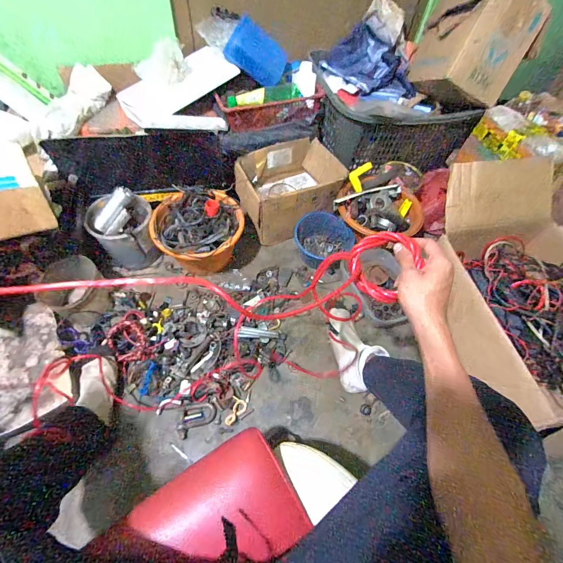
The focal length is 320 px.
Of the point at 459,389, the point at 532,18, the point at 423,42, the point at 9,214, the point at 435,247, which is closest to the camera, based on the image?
the point at 459,389

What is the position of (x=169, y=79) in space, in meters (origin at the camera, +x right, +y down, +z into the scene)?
(-0.309, -0.557, 0.872)

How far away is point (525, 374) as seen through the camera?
2.140ft

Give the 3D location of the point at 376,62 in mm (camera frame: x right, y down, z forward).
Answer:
(316, -730, 1054)

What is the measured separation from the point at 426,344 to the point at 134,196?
844 mm

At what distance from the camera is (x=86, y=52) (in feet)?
3.223

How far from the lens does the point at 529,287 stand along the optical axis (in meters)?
0.782

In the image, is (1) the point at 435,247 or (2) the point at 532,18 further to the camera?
(2) the point at 532,18

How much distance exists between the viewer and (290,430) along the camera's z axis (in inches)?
30.19

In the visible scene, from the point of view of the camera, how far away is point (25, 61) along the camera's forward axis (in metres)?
0.905

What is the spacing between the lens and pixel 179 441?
734mm

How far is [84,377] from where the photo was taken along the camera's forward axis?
0.772m

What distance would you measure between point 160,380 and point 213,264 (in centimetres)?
37.0

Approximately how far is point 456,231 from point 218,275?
698 millimetres

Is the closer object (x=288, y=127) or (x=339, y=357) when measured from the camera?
(x=339, y=357)

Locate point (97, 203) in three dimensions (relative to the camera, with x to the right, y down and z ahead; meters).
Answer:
(-0.509, -0.216, 0.873)

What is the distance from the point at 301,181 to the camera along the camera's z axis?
1.110 metres

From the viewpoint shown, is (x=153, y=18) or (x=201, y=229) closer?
(x=201, y=229)

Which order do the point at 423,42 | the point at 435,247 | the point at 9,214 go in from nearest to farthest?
1. the point at 435,247
2. the point at 9,214
3. the point at 423,42

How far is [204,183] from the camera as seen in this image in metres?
0.956

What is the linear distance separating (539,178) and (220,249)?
0.907m

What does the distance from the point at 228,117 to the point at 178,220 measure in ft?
1.274

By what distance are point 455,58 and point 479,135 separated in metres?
0.238
